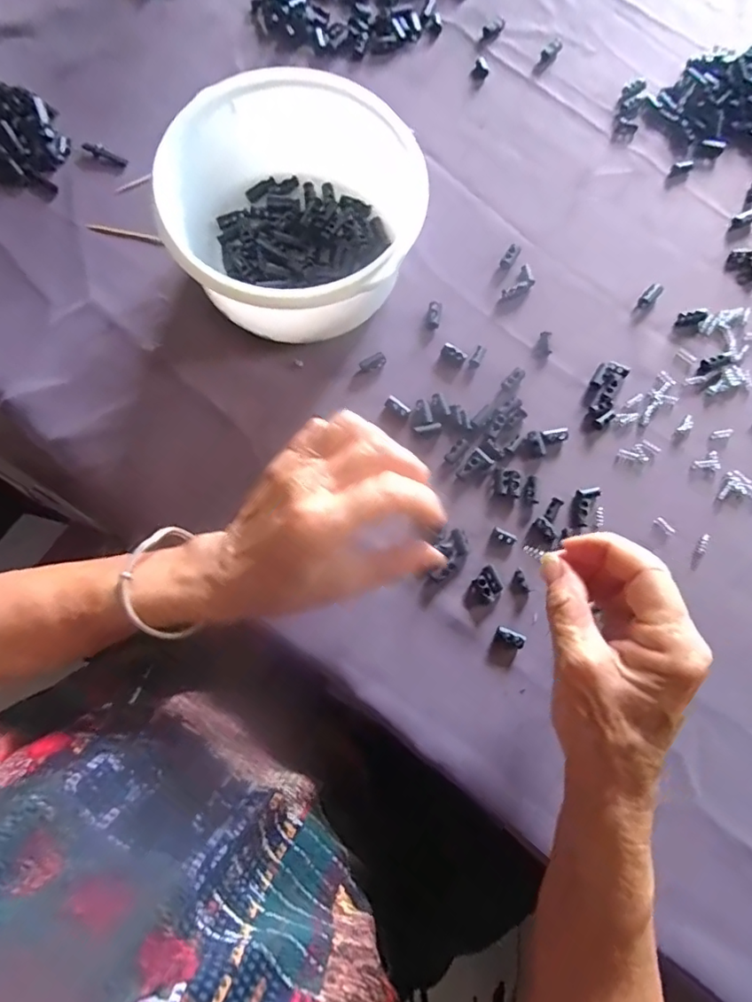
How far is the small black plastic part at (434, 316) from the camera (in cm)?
38.6
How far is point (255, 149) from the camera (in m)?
0.318
